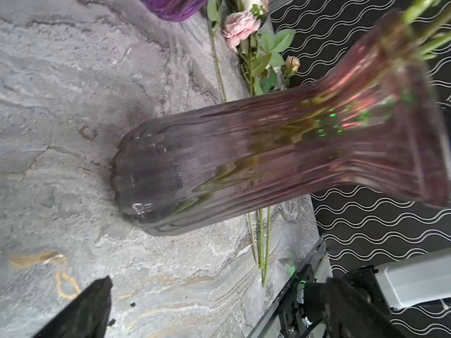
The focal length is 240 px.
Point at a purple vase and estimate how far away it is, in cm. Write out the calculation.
Location: (214, 162)
Edge pixels: (129, 220), (435, 102)
Size in pixels = √((435 − 129)² + (220 − 102)²) = 328 px
Actual size ≈ 19.9 cm
Distance = focal length × actual size / size in pixels = 240 × 19.9 / 328 = 14.6 cm
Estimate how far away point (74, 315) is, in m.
0.075
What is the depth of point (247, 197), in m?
0.158
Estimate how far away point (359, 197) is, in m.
0.658
